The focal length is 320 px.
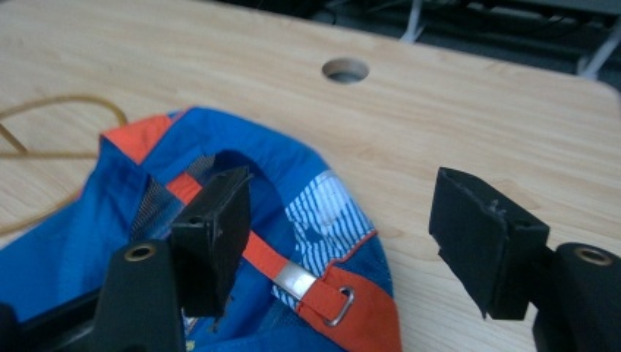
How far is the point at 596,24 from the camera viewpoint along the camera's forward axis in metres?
1.540

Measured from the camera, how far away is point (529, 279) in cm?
7.0

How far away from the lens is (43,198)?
235 mm

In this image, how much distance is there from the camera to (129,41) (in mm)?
392

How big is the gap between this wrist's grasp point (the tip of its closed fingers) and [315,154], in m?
0.086

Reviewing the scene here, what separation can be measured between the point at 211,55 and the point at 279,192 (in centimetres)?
24.9

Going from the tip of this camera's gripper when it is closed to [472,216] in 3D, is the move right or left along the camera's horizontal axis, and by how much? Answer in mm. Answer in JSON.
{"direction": "right", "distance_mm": 33}

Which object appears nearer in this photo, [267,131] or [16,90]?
[267,131]

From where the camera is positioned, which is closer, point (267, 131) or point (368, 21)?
point (267, 131)

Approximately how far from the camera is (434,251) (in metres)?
0.200

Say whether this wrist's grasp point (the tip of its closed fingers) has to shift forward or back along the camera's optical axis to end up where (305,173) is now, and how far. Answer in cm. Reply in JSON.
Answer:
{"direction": "forward", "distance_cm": 7.5}

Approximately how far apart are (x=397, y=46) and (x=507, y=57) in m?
1.405

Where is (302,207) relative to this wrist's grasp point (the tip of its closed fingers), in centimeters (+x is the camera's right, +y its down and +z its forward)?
(-1.3, 0.9, 7.1)

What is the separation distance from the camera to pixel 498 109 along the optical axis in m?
0.286

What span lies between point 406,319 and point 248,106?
0.730 feet

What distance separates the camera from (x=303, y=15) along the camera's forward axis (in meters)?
1.716

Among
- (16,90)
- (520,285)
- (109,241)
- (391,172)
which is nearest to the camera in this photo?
(520,285)

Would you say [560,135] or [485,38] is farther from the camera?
[485,38]

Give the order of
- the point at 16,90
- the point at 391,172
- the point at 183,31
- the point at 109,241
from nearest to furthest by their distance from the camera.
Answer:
the point at 109,241
the point at 391,172
the point at 16,90
the point at 183,31

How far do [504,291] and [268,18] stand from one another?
0.434m

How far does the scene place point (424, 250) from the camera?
0.200 metres

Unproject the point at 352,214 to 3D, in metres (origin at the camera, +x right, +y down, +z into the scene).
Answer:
(0.024, 0.021, 0.174)

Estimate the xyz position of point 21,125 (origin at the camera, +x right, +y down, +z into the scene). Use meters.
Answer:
(-0.266, -0.047, 0.291)

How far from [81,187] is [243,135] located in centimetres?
14.7

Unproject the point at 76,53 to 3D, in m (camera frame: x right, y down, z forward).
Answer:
(-0.278, -0.147, 0.377)

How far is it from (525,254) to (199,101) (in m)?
0.298

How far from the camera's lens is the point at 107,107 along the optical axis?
30.5 cm
